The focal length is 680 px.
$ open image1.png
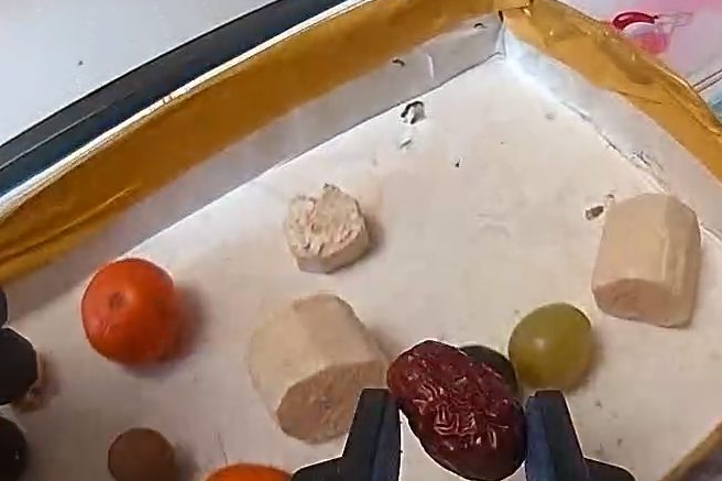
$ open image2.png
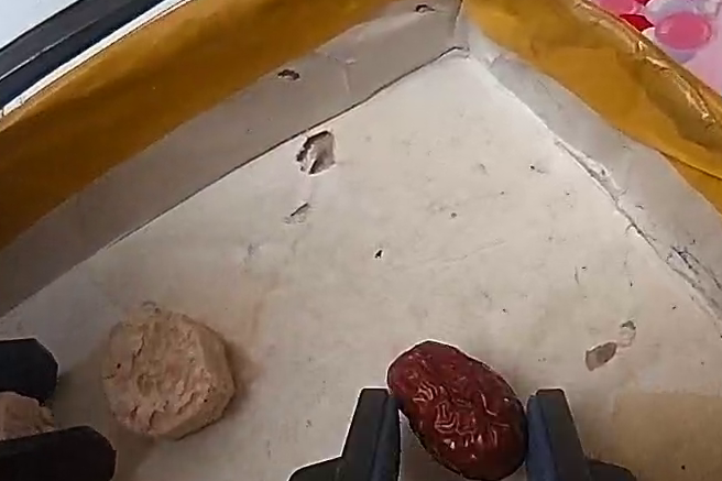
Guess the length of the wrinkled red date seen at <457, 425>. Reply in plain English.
Judging from the image, the wrinkled red date seen at <457, 425> is about 3.0 centimetres long.
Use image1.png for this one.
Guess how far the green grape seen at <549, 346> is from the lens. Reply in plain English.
The estimated depth of the green grape seen at <549, 346> from the camera is 18.6 centimetres.
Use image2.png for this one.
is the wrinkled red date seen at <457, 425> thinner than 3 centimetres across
Yes
